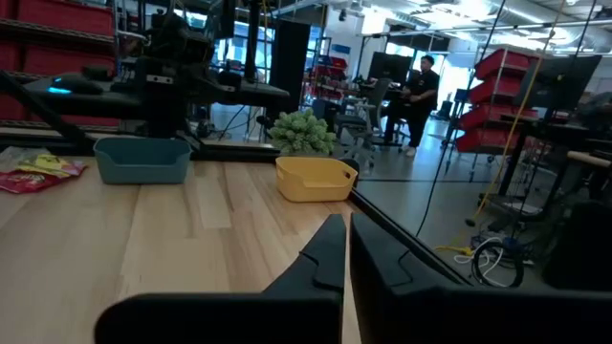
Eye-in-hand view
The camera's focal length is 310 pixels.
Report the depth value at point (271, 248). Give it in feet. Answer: approximately 1.4 ft
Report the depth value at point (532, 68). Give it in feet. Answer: approximately 8.4 ft
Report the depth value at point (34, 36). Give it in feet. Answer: approximately 6.4 ft
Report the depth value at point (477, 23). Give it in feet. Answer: approximately 15.0 ft
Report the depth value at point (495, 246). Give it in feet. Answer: approximately 6.7 ft
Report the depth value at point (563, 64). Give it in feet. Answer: approximately 8.1 ft
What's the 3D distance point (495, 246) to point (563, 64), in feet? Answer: approximately 5.3 ft
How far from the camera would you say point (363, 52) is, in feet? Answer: approximately 16.1 ft
